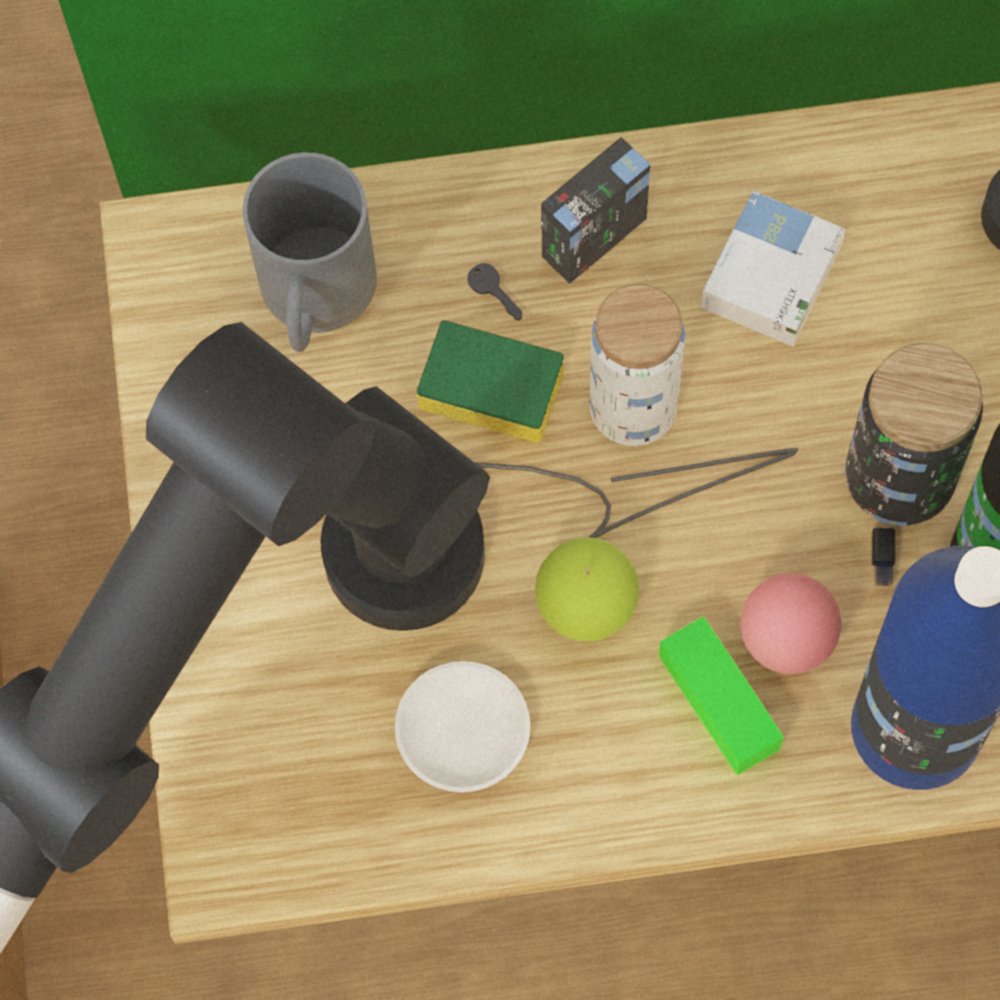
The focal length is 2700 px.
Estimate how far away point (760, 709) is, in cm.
177.3
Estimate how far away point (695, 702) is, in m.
1.789
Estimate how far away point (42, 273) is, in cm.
276.9
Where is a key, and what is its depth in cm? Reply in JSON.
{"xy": [491, 286], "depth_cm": 191.6}
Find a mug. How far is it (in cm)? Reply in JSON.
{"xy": [309, 227], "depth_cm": 193.4}
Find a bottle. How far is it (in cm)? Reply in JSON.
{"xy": [933, 671], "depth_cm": 156.6}
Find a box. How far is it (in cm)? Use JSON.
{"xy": [595, 210], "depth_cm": 184.6}
